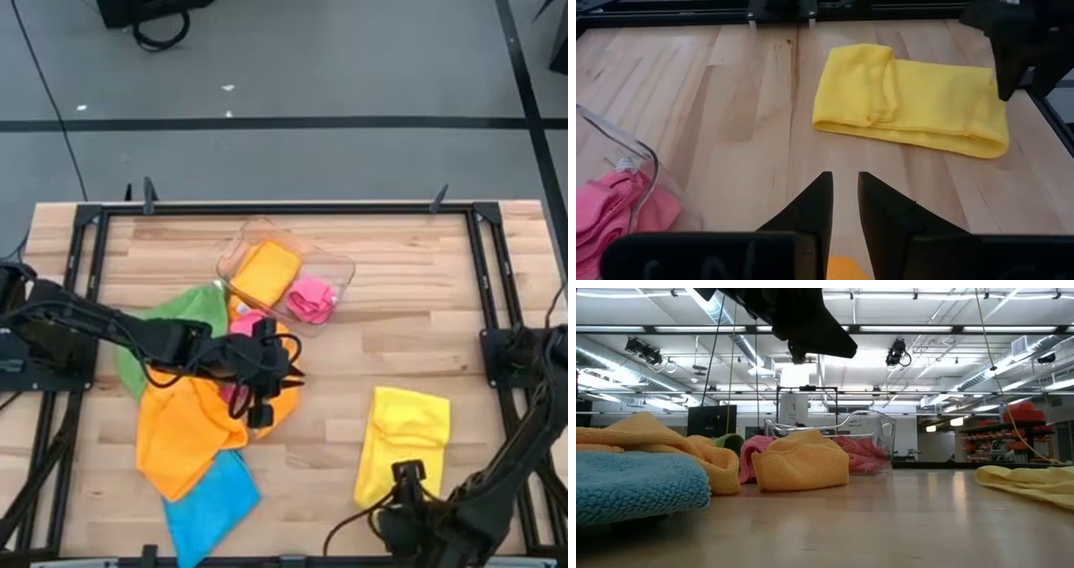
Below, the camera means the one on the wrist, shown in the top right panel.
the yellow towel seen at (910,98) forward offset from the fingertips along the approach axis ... 9.2 in
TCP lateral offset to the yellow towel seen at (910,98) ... 3.9 in right
